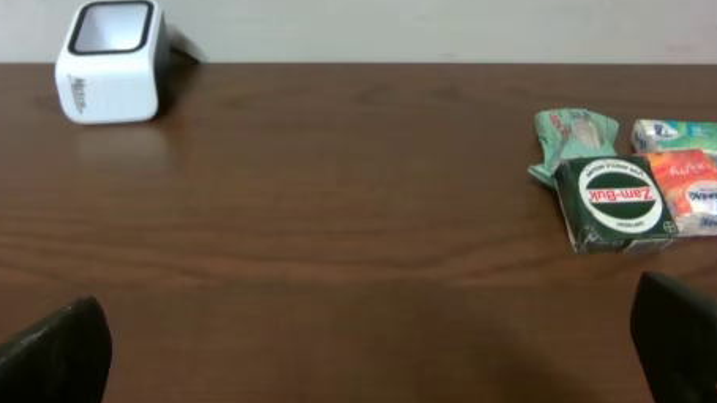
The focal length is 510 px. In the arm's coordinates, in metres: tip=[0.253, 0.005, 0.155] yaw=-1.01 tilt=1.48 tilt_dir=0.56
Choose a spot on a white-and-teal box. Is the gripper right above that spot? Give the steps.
White-and-teal box: pixel (692, 143)
Where the gripper would land: below the image
Offset right in the image ≈ 0.269 m
Offset up in the image ≈ 0.294 m
Image right, in the arm's axes = (cos(yaw), sin(yaw)) = (cos(-1.01), sin(-1.01)) = (0.532, -0.847)
Image up, in the arm's axes = (-sin(yaw), cos(yaw)) = (0.847, 0.532)
Move = offset right × image right + offset up × image up = 0.269 × (0.532, -0.847) + 0.294 × (0.847, 0.532) = (0.392, -0.071) m
New position = tip + move = (0.253, 0.005) + (0.392, -0.071) = (0.645, -0.066) m
Distance to move = √(0.392² + (-0.071)²) = 0.398 m
Lined up (within 0.02 m)? 0.398 ≥ 0.02, so no
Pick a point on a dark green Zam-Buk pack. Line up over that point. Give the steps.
Dark green Zam-Buk pack: pixel (619, 198)
Where the gripper would land: below the image
Offset right in the image ≈ 0.175 m
Offset up in the image ≈ 0.216 m
Image right, in the arm's axes = (cos(yaw), sin(yaw)) = (cos(-1.01), sin(-1.01)) = (0.532, -0.847)
Image up, in the arm's axes = (-sin(yaw), cos(yaw)) = (0.847, 0.532)
Move = offset right × image right + offset up × image up = 0.175 × (0.532, -0.847) + 0.216 × (0.847, 0.532) = (0.276, -0.033) m
New position = tip + move = (0.253, 0.005) + (0.276, -0.033) = (0.529, -0.028) m
Distance to move = √(0.276² + (-0.033)²) = 0.278 m
Lined up before the move (within 0.02 m)? 0.278 ≥ 0.02, so no
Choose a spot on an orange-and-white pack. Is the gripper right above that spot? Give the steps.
Orange-and-white pack: pixel (703, 196)
Where the gripper would land: below the image
Offset right in the image ≈ 0.236 m
Offset up in the image ≈ 0.222 m
Image right, in the arm's axes = (cos(yaw), sin(yaw)) = (cos(-1.01), sin(-1.01)) = (0.532, -0.847)
Image up, in the arm's axes = (-sin(yaw), cos(yaw)) = (0.847, 0.532)
Move = offset right × image right + offset up × image up = 0.236 × (0.532, -0.847) + 0.222 × (0.847, 0.532) = (0.314, -0.082) m
New position = tip + move = (0.253, 0.005) + (0.314, -0.082) = (0.567, -0.077) m
Distance to move = √(0.314² + (-0.082)²) = 0.325 m
Lined up (within 0.02 m)? 0.325 ≥ 0.02, so no
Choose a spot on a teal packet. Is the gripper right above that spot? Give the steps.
Teal packet: pixel (570, 135)
Where the gripper would land: below the image
Offset right in the image ≈ 0.171 m
Offset up in the image ≈ 0.301 m
Image right, in the arm's axes = (cos(yaw), sin(yaw)) = (cos(-1.01), sin(-1.01)) = (0.532, -0.847)
Image up, in the arm's axes = (-sin(yaw), cos(yaw)) = (0.847, 0.532)
Move = offset right × image right + offset up × image up = 0.171 × (0.532, -0.847) + 0.301 × (0.847, 0.532) = (0.346, 0.015) m
New position = tip + move = (0.253, 0.005) + (0.346, 0.015) = (0.599, 0.020) m
Distance to move = √(0.346² + 0.015²) = 0.346 m
Lined up (within 0.02 m)? 0.346 ≥ 0.02, so no
